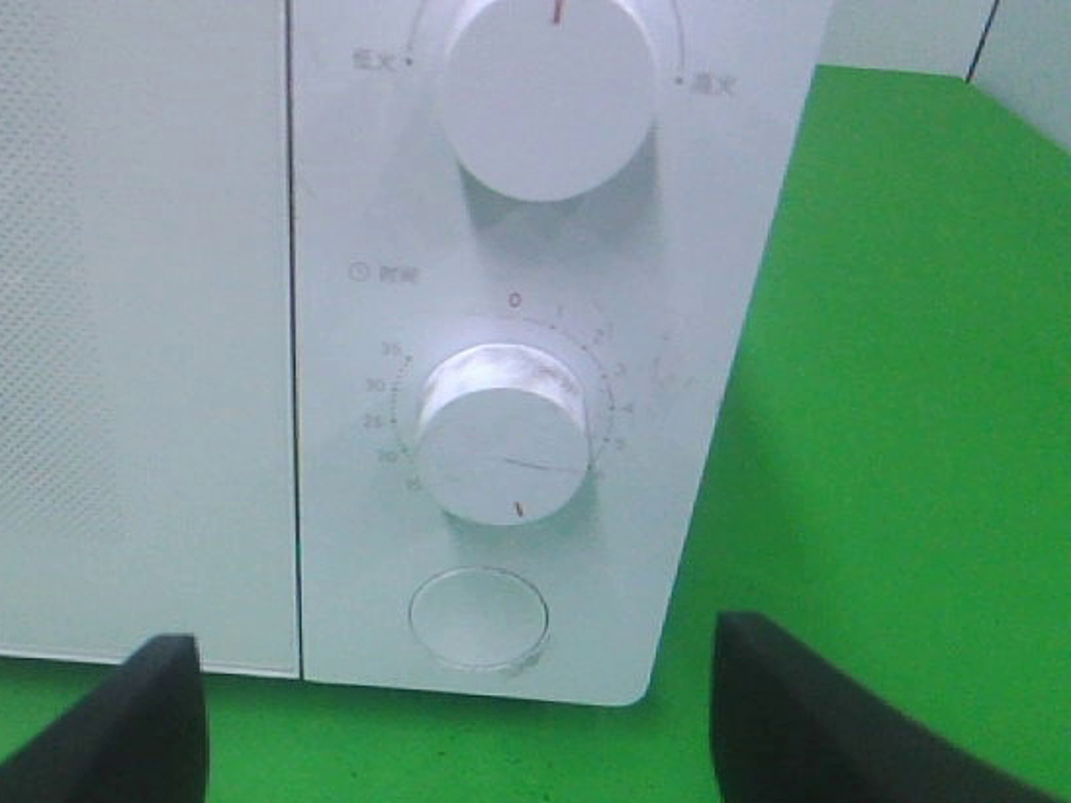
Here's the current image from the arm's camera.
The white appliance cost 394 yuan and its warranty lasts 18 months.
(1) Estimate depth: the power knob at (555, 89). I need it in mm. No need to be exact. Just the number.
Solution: 161
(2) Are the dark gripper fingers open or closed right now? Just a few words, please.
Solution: Open
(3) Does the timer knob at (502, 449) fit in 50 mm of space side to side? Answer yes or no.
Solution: Yes
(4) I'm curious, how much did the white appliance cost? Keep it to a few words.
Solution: 394 yuan
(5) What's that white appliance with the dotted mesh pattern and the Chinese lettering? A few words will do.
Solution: A microwave oven
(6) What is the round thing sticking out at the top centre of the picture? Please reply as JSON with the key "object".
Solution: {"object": "knob"}
